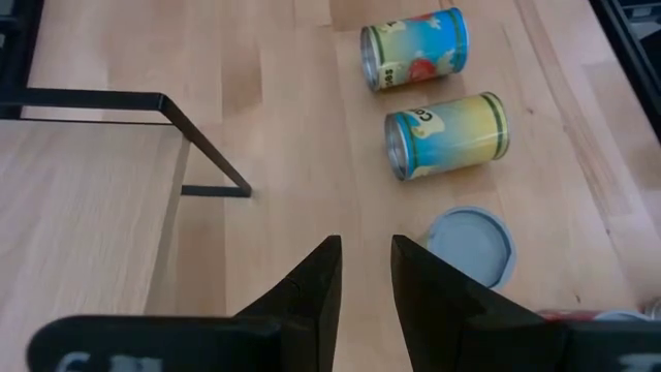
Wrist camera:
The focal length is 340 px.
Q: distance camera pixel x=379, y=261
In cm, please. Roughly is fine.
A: around 32 centimetres
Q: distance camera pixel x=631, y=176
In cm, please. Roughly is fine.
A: around 34 centimetres
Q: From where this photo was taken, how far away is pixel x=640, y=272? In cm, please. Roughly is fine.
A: around 31 centimetres
